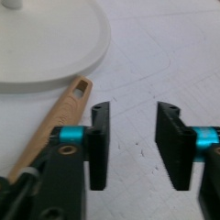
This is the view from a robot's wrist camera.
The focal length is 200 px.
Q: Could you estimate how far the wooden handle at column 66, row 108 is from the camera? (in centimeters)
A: 14.8
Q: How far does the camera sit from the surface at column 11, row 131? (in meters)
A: 0.139
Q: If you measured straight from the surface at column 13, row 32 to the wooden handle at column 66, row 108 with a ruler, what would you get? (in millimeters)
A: 91
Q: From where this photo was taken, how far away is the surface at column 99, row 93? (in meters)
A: 0.185
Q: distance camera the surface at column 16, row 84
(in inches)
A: 5.9
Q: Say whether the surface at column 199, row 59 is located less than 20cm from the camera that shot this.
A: no
